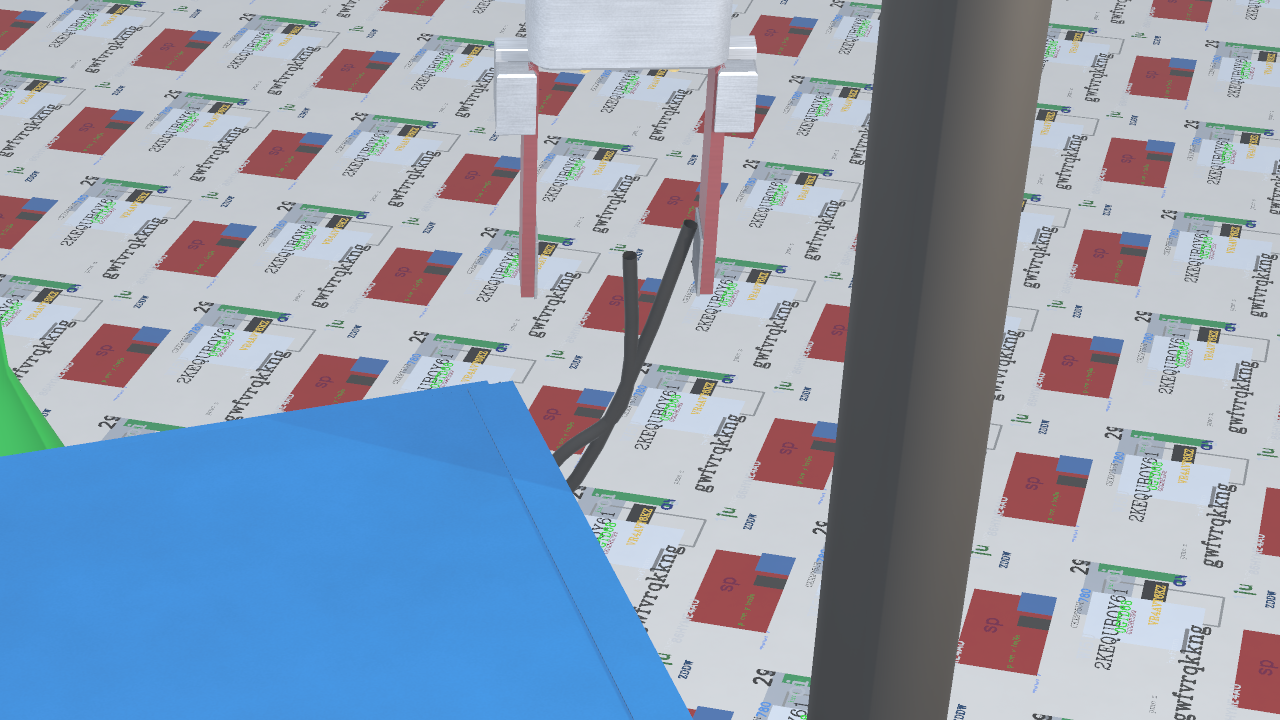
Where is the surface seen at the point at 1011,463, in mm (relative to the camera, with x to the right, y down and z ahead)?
(417, 116, 3272)

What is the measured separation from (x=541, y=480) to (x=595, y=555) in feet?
0.149

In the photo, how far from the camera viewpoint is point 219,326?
11.615ft

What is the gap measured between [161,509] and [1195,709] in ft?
6.943

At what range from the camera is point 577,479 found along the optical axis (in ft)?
4.161

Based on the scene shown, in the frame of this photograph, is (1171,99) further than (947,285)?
Yes

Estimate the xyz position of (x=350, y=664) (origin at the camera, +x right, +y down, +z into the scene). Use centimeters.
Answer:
(-8.3, 8.7, 83.5)

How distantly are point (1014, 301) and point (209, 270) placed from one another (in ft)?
3.298

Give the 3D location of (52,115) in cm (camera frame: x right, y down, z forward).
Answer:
(-81.6, -34.0, 405.1)

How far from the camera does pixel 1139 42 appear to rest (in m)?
4.261

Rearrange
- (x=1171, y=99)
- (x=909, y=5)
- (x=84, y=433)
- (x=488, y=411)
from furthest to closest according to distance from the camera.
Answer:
(x=1171, y=99) > (x=84, y=433) > (x=488, y=411) > (x=909, y=5)

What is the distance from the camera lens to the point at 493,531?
2.934 feet

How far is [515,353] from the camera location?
3.484 m

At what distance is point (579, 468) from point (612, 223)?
251.6cm

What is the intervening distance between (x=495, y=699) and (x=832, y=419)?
8.353ft

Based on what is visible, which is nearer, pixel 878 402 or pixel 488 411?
pixel 878 402

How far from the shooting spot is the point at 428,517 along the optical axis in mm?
901

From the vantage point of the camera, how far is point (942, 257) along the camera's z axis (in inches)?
31.63

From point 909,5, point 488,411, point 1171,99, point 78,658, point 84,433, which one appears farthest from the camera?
point 1171,99

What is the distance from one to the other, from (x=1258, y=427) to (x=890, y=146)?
8.625 ft

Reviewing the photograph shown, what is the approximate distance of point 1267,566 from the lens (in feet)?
10.156

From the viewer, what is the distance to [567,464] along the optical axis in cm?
327.0

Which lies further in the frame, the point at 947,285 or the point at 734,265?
the point at 734,265
